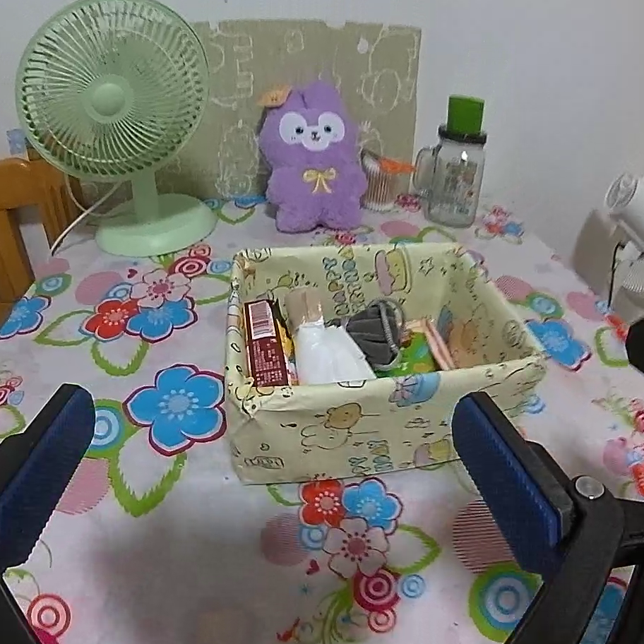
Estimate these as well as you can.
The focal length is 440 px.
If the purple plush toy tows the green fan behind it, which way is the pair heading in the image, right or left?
right
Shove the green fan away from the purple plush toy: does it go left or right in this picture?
left
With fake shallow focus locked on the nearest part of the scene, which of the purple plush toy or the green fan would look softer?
the purple plush toy
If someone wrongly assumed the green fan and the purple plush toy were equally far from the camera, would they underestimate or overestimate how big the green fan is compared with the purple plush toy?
overestimate
